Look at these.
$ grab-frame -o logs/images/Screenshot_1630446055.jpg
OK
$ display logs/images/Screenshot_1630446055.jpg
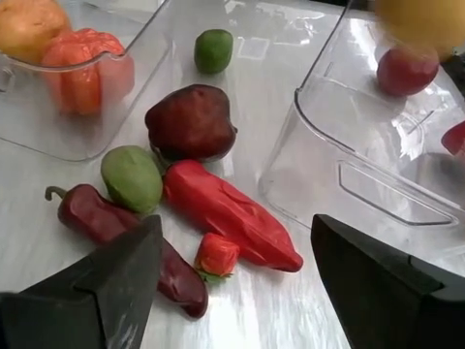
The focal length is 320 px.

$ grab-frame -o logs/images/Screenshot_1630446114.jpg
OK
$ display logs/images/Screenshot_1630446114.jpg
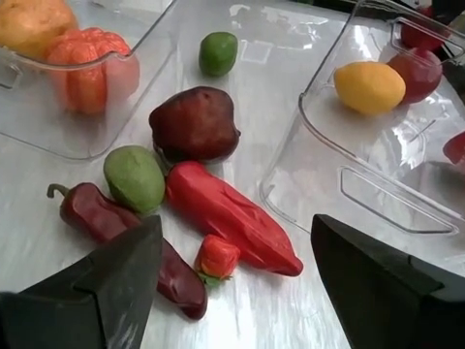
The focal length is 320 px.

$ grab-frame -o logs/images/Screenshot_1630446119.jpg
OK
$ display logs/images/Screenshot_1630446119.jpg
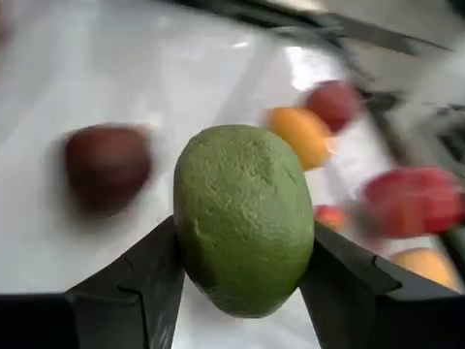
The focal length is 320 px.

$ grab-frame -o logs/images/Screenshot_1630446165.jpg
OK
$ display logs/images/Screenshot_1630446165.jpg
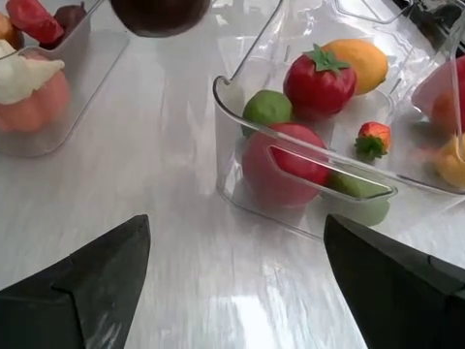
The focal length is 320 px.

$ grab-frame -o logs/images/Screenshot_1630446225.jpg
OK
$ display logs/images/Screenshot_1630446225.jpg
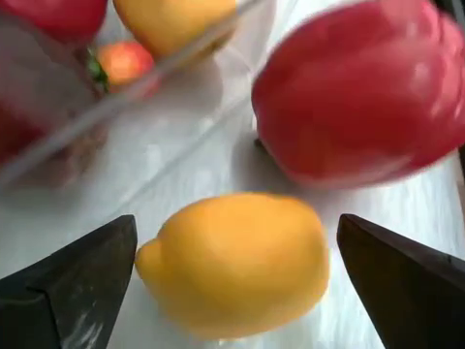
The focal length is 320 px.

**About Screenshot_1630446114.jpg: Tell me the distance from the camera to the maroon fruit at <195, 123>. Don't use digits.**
Twenty-five centimetres

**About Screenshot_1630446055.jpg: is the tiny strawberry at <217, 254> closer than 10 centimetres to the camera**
Nope

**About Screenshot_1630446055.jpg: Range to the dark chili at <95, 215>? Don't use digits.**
Twenty centimetres

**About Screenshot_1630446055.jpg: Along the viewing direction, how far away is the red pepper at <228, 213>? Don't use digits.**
Twenty-four centimetres

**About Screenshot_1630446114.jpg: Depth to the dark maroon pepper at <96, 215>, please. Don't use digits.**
Twenty centimetres

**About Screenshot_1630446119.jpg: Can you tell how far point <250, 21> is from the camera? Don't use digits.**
Fifty-one centimetres

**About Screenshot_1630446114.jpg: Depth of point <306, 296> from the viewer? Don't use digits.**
Twenty-five centimetres

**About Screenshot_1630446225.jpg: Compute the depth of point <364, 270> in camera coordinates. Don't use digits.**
Nine centimetres

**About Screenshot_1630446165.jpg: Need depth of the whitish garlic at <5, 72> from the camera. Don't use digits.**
Twenty centimetres

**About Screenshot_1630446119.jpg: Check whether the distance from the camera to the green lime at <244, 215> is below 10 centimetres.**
Yep

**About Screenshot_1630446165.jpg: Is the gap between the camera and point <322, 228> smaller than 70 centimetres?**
Yep

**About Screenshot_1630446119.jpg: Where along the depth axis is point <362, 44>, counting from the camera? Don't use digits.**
Two hundred ninety-nine centimetres

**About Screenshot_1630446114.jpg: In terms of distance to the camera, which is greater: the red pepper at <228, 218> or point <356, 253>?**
The red pepper at <228, 218>

